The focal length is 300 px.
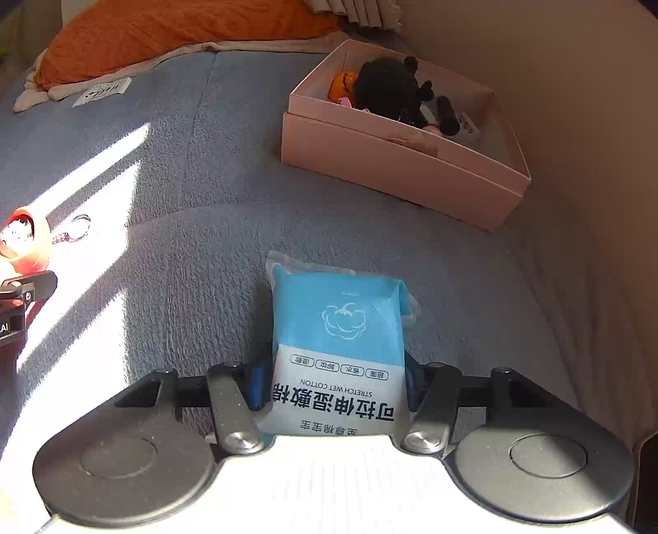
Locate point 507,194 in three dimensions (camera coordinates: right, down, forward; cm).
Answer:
(14.0, -6.6, 21.0)

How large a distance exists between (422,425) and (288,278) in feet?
0.26

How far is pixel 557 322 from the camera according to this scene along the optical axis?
20.6cm

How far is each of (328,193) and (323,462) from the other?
207 mm

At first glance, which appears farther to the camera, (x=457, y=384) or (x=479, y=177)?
(x=479, y=177)

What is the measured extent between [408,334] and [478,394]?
0.10 m

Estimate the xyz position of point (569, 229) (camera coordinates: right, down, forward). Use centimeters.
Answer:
(26.4, -5.2, 26.4)

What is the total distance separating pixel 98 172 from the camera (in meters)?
0.21

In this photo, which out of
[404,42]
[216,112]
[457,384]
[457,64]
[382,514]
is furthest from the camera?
[404,42]

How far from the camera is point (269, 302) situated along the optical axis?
0.580ft

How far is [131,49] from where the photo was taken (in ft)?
1.03

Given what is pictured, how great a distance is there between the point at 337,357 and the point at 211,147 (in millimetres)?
226

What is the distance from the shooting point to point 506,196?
213 mm

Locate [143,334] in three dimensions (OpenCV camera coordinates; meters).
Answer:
(-0.110, 0.034, 0.152)

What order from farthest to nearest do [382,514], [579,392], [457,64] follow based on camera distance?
[457,64]
[579,392]
[382,514]

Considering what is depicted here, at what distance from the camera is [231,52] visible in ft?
1.18

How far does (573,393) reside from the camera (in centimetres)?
17.4

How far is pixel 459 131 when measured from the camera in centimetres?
31.6

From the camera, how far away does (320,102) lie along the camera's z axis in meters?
0.19

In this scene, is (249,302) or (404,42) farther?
(404,42)

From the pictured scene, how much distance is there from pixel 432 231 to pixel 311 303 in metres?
0.15

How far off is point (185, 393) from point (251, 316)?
3.64 inches

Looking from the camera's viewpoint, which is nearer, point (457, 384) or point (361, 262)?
point (457, 384)
